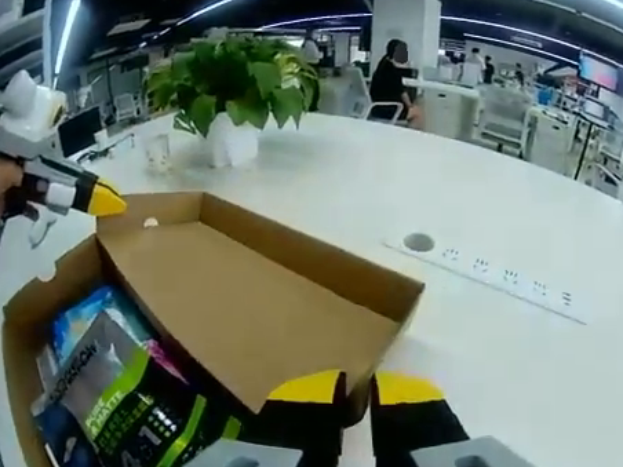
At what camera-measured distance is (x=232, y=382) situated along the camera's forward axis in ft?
0.44

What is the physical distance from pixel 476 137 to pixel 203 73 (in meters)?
2.84

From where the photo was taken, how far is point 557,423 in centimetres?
13.6

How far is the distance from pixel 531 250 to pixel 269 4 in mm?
6494

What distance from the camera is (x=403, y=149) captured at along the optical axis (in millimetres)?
687

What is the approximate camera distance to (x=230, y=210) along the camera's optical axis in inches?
13.30

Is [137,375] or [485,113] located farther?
[485,113]

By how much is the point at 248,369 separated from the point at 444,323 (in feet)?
0.64

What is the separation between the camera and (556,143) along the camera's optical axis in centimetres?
185.7

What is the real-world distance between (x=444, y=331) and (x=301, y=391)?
205mm

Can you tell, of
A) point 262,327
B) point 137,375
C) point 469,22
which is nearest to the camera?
point 137,375

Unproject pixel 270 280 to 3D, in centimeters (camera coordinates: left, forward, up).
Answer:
(3.8, 26.3, -4.2)

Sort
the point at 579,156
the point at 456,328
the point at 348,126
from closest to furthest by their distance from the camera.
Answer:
the point at 456,328 → the point at 348,126 → the point at 579,156

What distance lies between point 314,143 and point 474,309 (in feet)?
1.94

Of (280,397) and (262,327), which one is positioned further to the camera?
(262,327)

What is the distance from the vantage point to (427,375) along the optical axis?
208mm

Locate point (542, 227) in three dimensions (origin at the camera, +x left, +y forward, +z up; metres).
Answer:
(-0.386, 0.378, 0.014)

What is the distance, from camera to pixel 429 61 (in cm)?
433.5

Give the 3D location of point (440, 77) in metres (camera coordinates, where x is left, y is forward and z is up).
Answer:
(-2.160, 4.230, 2.797)

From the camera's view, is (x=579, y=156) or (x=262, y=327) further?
(x=579, y=156)

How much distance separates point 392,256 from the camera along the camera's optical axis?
0.34 metres

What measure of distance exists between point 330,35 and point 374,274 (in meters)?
6.18

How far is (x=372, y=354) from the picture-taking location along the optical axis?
185mm
